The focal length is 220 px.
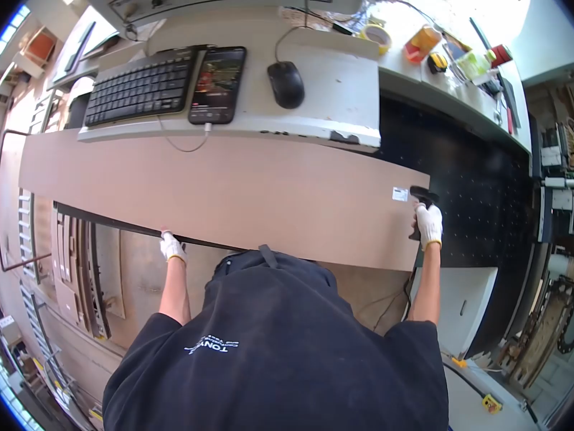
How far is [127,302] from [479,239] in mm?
2563

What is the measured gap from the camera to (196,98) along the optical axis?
1.025 feet

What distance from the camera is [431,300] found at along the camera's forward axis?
1.360ft

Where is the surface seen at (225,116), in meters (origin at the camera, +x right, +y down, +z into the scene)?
(-0.098, -0.156, 0.317)

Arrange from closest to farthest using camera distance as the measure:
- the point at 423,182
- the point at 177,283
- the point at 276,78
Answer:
the point at 276,78, the point at 177,283, the point at 423,182

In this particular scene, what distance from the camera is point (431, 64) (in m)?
0.45

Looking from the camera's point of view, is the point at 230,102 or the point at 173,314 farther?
the point at 173,314

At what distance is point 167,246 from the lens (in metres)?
0.60

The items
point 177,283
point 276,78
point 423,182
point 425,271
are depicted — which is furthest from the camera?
point 423,182

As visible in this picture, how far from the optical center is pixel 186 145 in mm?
314

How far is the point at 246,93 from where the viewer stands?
33.8 cm

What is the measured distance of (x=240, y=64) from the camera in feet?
1.03

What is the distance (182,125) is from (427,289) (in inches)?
24.38

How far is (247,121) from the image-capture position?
33.0cm

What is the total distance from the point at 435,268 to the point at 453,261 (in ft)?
1.39

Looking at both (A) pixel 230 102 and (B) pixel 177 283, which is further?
(B) pixel 177 283

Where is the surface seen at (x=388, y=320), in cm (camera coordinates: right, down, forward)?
(84.1, 87.6, 154.6)

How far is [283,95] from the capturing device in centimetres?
31.6

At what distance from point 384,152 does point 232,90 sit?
1.774ft

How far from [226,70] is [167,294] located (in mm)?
509

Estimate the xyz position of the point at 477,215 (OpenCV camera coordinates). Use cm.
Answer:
(83.3, 0.0, 69.7)

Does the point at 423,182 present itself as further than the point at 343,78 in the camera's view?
Yes

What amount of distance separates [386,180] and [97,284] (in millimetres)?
2039
